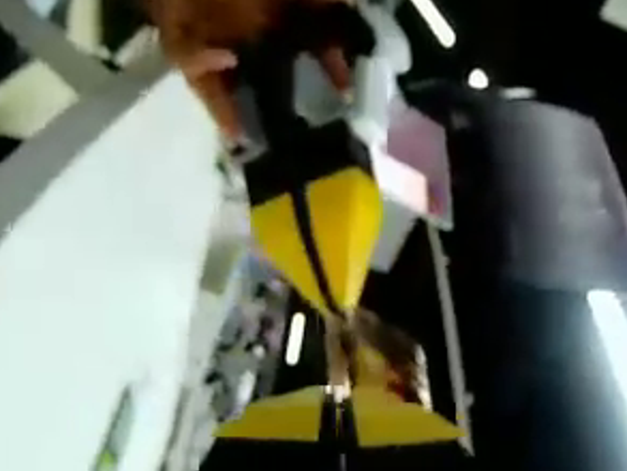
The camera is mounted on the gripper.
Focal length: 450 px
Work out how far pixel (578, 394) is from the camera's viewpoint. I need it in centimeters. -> Approx. 230.8 centimeters
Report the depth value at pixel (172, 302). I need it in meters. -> Approx. 0.539 meters
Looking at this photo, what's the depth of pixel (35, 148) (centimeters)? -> Approx. 14.6 centimeters
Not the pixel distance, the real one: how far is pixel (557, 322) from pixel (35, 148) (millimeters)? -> Approx. 3174 millimeters
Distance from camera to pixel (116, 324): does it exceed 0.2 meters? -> Yes
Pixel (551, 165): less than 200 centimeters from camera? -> Yes
